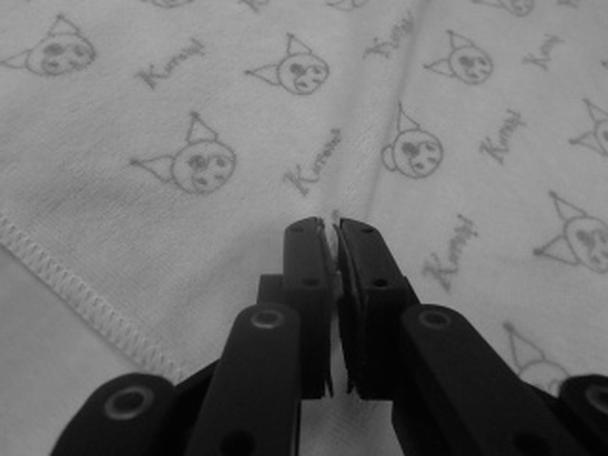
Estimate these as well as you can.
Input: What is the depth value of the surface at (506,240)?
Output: 0.159 m
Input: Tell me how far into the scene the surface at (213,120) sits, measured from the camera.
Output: 0.150 m
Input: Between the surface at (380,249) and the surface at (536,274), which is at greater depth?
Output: the surface at (536,274)
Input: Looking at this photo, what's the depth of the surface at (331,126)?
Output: 0.161 m
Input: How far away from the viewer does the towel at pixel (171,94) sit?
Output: 0.148 m
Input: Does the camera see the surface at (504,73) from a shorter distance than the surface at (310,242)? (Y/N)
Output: N
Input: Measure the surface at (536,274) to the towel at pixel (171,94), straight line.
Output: 0.149 m
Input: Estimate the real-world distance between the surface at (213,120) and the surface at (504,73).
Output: 0.147 m
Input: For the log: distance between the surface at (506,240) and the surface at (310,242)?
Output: 0.098 m
